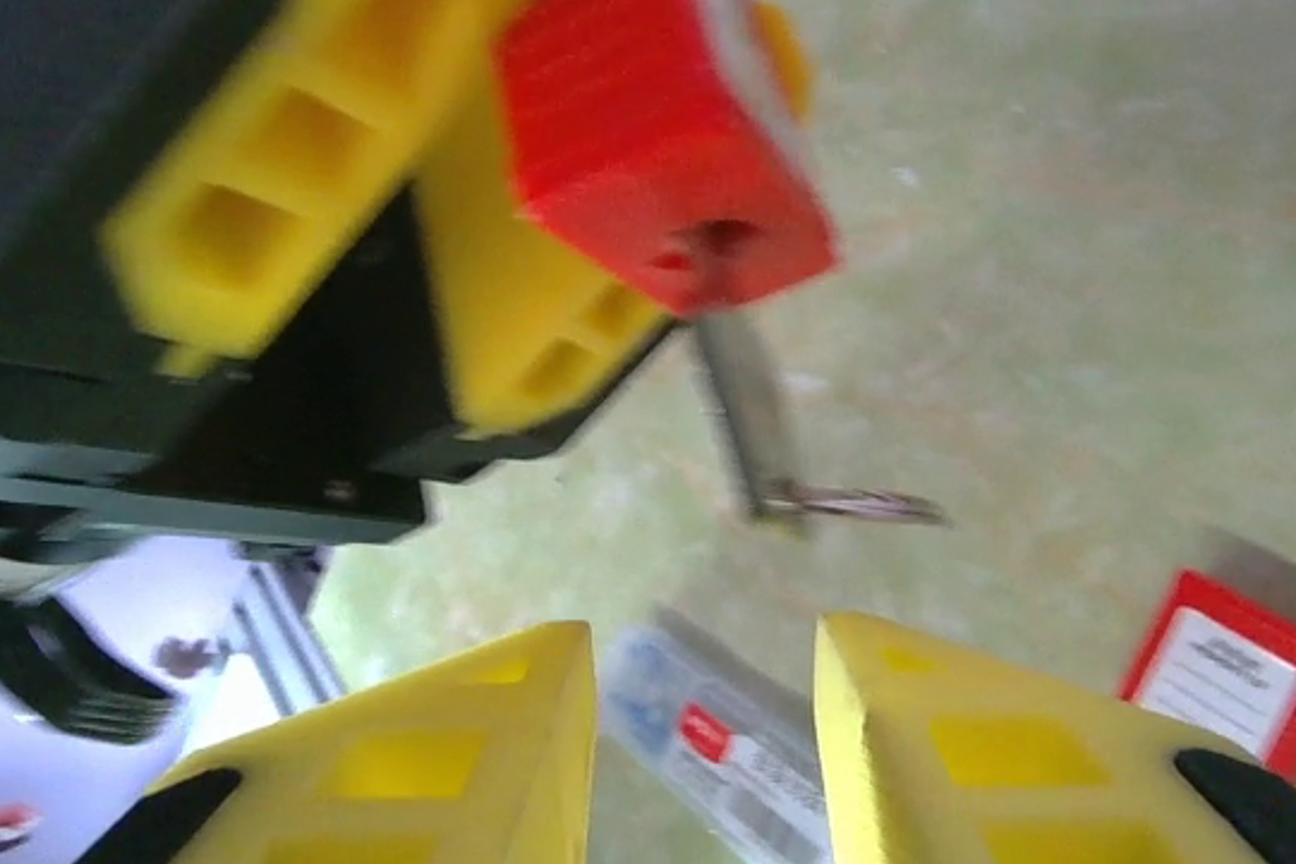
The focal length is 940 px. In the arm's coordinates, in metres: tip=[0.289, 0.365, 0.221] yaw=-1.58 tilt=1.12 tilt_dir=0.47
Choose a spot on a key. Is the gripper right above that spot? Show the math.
Key: pixel (741, 415)
Where the gripper would land: (1274, 720)
Gap right in the image: about 0.013 m (measured parallel to the ground, though from here the point appears left of the landing spot)
Gap up in the image: about 0.021 m
Image right, in the arm's axes = (cos(yaw), sin(yaw)) = (cos(-1.58), sin(-1.58)) = (-0.009, -1.000)
Image up, in the arm's axes = (-sin(yaw), cos(yaw)) = (1.000, -0.009)
Move = gap right * image right + gap up * image up = 0.013 * (-0.009, -1.000) + 0.021 * (1.000, -0.009) = (0.021, -0.013) m
Target = tip + move = (0.289, 0.365) + (0.021, -0.013) = (0.310, 0.352) m
Distance to move = sqrt(0.021^2 + (-0.013)^2) = 0.025 m
Lined up (within 0.02 m)? 0.025 >= 0.02, so no
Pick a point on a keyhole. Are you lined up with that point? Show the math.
Keyhole: pixel (722, 235)
Where the gripper would land: (1274, 720)
Gap right in the image: about 0.018 m (measured parallel to the ground, though from here the point appears left of the landing spot)
Gap up in the image: about 0.036 m
Image right, in the arm's axes = (cos(yaw), sin(yaw)) = (cos(-1.58), sin(-1.58)) = (-0.009, -1.000)
Image up, in the arm's axes = (-sin(yaw), cos(yaw)) = (1.000, -0.009)
Move = gap right * image right + gap up * image up = 0.018 * (-0.009, -1.000) + 0.036 * (1.000, -0.009) = (0.036, -0.018) m
Target = tip + move = (0.289, 0.365) + (0.036, -0.018) = (0.325, 0.347) m
Distance to move = sqrt(0.036^2 + (-0.018)^2) = 0.040 m
Lined up (within 0.02 m)? 0.040 >= 0.02, so no
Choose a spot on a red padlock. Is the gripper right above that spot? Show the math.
Red padlock: pixel (645, 116)
Where the gripper would land: (1274, 720)
Gap right in the image: about 0.025 m (measured parallel to the ground, though from here the point appears left of the landing spot)
Gap up in the image: about 0.038 m
Image right, in the arm's axes = (cos(yaw), sin(yaw)) = (cos(-1.58), sin(-1.58)) = (-0.009, -1.000)
Image up, in the arm's axes = (-sin(yaw), cos(yaw)) = (1.000, -0.009)
Move = gap right * image right + gap up * image up = 0.025 * (-0.009, -1.000) + 0.038 * (1.000, -0.009) = (0.038, -0.025) m
Target = tip + move = (0.289, 0.365) + (0.038, -0.025) = (0.327, 0.340) m
Distance to move = sqrt(0.038^2 + (-0.025)^2) = 0.045 m
Lined up (within 0.02 m)? 0.045 >= 0.02, so no
